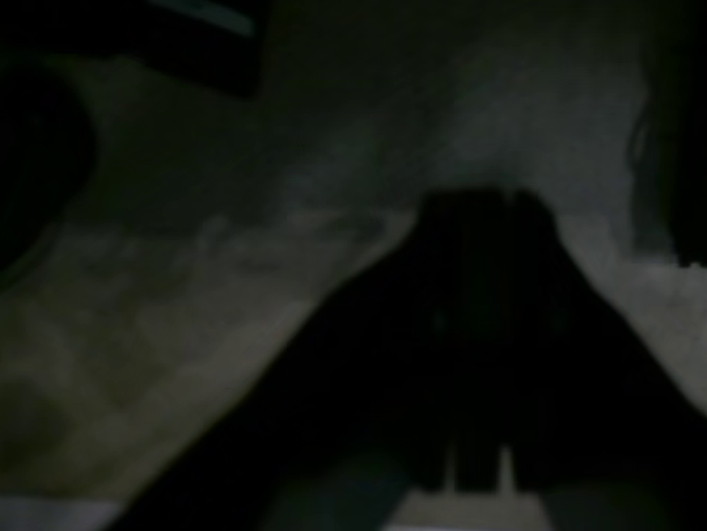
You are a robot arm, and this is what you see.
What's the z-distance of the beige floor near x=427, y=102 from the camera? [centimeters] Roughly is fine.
67 cm
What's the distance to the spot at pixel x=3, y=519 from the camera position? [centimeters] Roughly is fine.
120 cm
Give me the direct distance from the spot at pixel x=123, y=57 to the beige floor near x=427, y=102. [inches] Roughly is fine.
11 in
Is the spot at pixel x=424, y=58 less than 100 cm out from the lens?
yes
